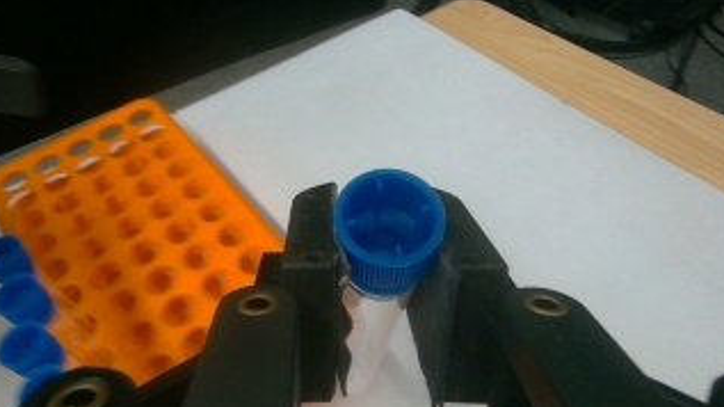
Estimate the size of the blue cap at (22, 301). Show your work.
Real span ≈ 2.1 cm
Endpoints: (4, 283), (44, 323)
Span in pixels = sqrt((44 - 4)^2 + (323 - 283)^2) = 57 px
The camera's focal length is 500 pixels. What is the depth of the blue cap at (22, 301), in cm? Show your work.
Depth = focal length * real span / span in pixels = 500 * 2.1 / 57 = 18.4 cm
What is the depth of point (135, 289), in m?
0.254
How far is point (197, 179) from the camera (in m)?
0.302
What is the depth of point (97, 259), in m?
0.270
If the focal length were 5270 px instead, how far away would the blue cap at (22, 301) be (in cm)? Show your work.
Depth = focal length * real span / span in pixels = 5270 * 2.1 / 57 = 194.2 cm
